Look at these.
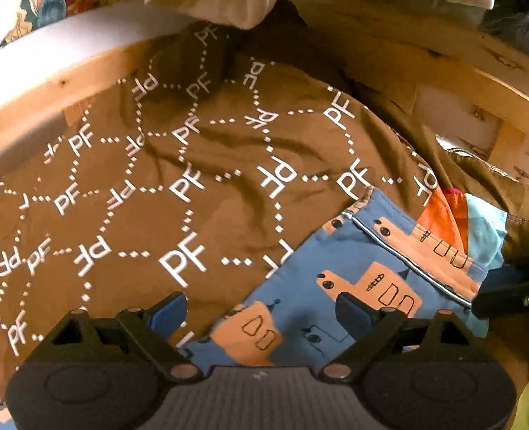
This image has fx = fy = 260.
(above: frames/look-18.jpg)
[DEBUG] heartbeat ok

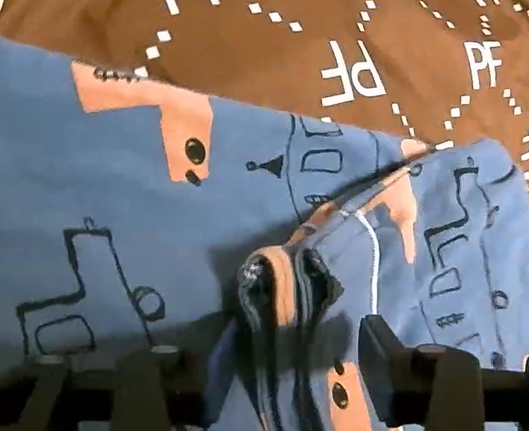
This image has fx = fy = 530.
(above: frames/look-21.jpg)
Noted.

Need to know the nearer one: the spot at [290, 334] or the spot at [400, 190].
spot at [290, 334]

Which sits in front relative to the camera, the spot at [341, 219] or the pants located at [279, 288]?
pants located at [279, 288]

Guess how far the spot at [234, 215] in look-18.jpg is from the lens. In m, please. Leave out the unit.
0.199

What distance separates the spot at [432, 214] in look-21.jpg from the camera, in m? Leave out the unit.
0.195

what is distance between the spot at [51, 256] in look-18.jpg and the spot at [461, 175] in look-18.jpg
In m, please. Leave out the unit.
0.413

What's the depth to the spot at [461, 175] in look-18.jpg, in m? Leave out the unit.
0.226

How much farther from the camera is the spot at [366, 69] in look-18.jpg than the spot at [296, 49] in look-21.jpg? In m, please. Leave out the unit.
0.136

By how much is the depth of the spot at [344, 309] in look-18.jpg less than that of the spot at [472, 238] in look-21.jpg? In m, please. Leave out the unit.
0.091

